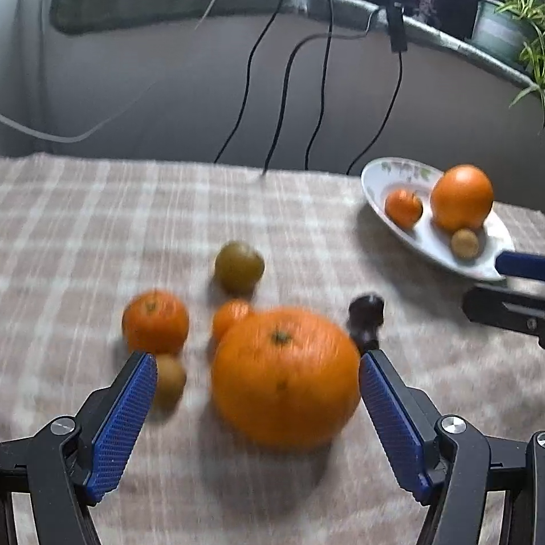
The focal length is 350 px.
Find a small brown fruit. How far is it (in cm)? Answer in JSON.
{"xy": [169, 378], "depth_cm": 16.5}
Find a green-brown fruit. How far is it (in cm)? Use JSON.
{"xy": [238, 267], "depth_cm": 22.2}
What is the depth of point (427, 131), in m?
0.487
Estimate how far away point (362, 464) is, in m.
0.162
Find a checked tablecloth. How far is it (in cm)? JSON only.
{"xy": [37, 239], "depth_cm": 23.2}
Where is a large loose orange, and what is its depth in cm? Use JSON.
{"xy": [285, 375], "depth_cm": 13.8}
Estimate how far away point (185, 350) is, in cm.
19.8
